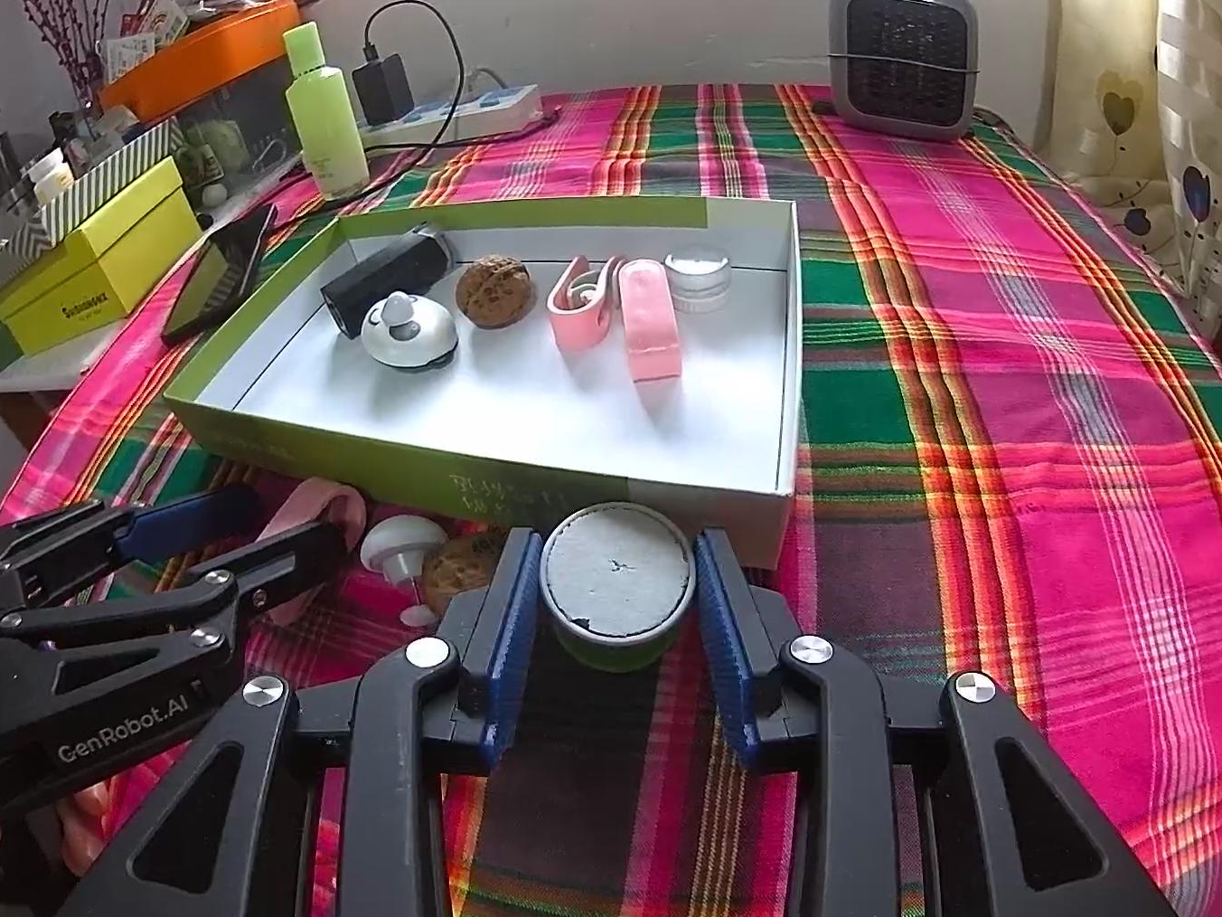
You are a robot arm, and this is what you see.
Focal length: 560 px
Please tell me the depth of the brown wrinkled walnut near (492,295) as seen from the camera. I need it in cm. 21.6 cm.
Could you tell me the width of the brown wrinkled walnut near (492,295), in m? 0.031 m.
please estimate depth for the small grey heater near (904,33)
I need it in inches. 11.6 in.
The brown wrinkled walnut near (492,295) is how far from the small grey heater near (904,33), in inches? 13.9 in.
